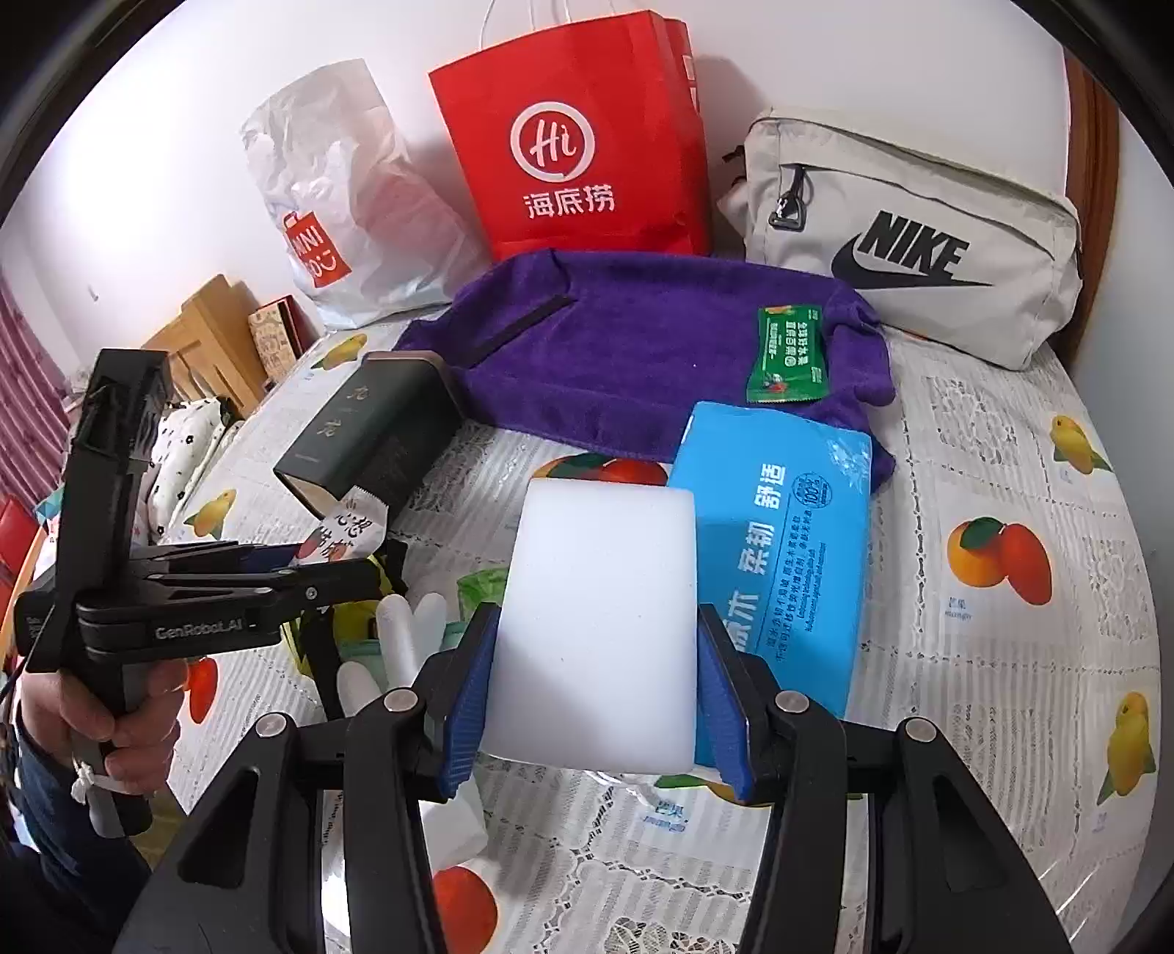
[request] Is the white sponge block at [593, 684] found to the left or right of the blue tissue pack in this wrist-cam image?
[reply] left
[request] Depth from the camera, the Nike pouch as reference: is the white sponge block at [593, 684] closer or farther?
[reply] closer
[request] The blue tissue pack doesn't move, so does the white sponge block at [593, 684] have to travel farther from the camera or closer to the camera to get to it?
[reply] farther
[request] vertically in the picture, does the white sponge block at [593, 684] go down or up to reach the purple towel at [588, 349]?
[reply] up
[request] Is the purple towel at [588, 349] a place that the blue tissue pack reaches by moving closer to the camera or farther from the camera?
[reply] farther
